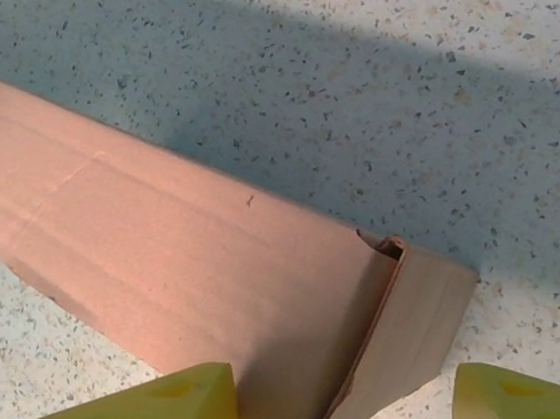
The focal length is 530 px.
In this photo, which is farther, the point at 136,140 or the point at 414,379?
the point at 414,379

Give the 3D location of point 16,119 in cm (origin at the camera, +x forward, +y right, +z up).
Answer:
(14.3, -6.8, 2.4)

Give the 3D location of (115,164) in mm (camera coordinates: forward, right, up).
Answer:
(123, -37, 10)

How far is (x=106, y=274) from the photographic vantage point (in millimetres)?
119

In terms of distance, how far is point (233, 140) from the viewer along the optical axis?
0.235 m

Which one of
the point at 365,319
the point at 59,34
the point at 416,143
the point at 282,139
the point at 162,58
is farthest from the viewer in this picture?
the point at 59,34

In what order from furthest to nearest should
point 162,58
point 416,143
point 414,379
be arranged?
point 162,58 → point 416,143 → point 414,379

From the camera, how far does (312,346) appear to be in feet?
0.300

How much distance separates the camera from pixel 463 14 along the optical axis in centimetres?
19.1

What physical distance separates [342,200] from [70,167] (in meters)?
0.106

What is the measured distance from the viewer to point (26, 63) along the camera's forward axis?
317 mm

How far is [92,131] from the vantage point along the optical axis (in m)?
0.128

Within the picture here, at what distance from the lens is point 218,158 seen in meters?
0.238

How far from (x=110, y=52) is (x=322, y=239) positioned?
23.2 centimetres

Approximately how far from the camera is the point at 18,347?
0.922ft

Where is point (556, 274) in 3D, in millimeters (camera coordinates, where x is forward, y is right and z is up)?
(163, 91, -21)

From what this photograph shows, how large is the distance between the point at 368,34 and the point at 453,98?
47 millimetres

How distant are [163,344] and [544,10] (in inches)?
6.63

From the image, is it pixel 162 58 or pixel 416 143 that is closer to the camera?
pixel 416 143

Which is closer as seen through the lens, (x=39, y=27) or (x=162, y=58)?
(x=162, y=58)

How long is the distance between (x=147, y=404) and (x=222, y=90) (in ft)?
0.606

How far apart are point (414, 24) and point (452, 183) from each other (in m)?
0.067

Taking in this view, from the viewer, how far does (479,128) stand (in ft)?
0.598
